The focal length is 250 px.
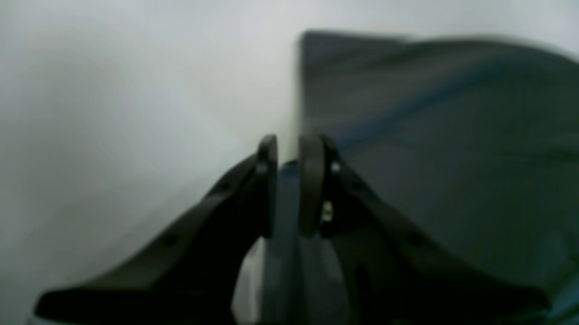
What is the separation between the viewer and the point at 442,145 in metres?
0.168

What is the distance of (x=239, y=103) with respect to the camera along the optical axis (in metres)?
0.162

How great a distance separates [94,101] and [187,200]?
0.083 metres

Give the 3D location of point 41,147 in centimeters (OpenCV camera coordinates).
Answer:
(-15.5, -1.1, 14.8)

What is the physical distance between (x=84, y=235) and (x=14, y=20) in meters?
0.135

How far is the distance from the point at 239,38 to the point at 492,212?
212 millimetres

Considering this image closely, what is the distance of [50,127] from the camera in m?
0.147

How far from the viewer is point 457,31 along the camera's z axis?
0.182 meters

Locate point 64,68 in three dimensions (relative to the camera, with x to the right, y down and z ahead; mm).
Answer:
(-138, -58, 145)

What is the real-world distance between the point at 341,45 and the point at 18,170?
0.718ft

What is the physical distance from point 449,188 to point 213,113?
16.7 centimetres

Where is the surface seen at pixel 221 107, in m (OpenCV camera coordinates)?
(-0.048, -0.038, 0.161)

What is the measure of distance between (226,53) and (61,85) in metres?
0.100

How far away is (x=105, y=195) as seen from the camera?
0.506 ft

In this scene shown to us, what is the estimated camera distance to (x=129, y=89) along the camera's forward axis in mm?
152

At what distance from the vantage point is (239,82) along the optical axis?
0.528 feet

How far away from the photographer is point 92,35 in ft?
0.477

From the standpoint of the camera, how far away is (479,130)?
173mm
